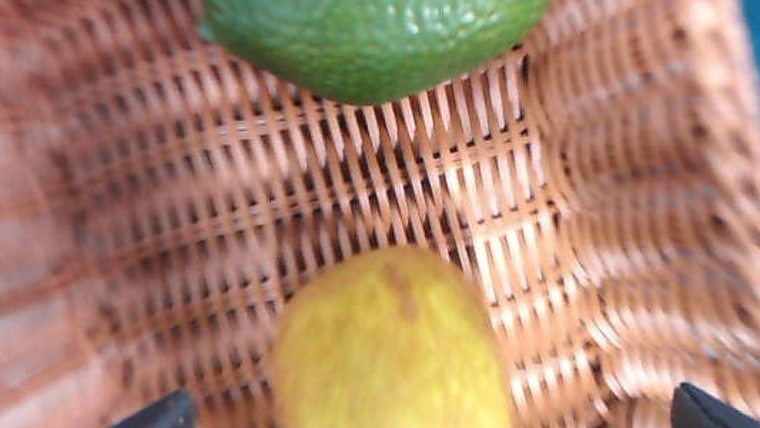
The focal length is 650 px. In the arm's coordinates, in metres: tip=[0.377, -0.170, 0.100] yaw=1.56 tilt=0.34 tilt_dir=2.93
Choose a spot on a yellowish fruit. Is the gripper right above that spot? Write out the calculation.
Yellowish fruit: pixel (392, 398)
Going straight down, the gripper lands at: (434, 380)
Offset right in the image: about -0.009 m
Offset up in the image: about -0.004 m
Image right, in the arm's axes = (cos(yaw), sin(yaw)) = (cos(1.56), sin(1.56)) = (0.011, 1.000)
Image up, in the arm's axes = (-sin(yaw), cos(yaw)) = (-1.000, 0.011)
Move = offset right * image right + offset up * image up = -0.009 * (0.011, 1.000) + (-0.004) * (-1.000, 0.011) = (0.004, -0.009) m
Target = tip + move = (0.377, -0.170) + (0.004, -0.009) = (0.381, -0.179) m
Distance to move = sqrt(0.004^2 + (-0.009)^2) = 0.010 m
Lined up (within 0.02 m)? 0.010 < 0.02, so yes
